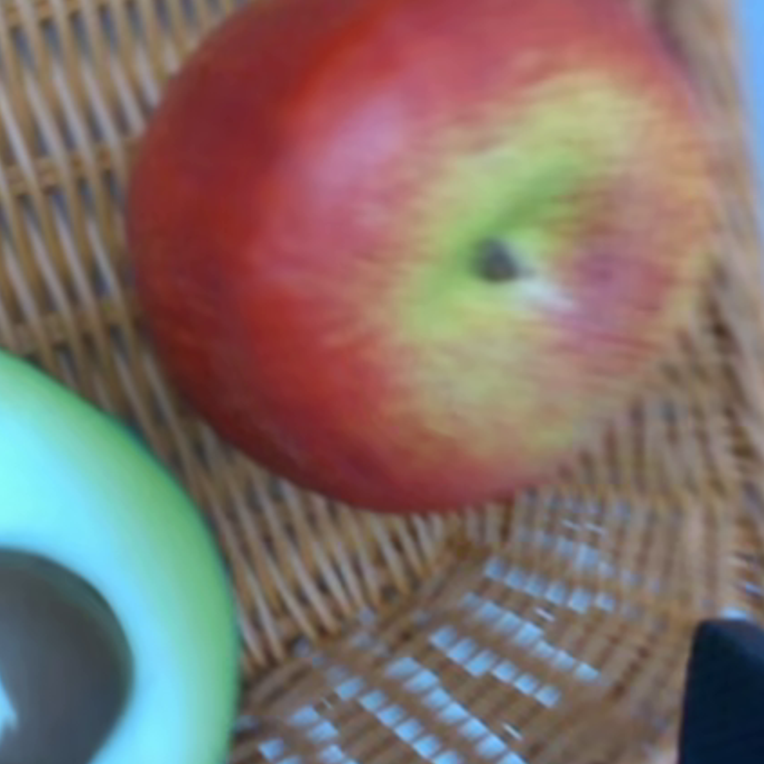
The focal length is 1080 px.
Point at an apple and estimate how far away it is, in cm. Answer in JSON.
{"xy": [425, 235], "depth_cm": 12.7}
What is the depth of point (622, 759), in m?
0.194
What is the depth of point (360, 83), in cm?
12.1
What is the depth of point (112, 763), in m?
0.151
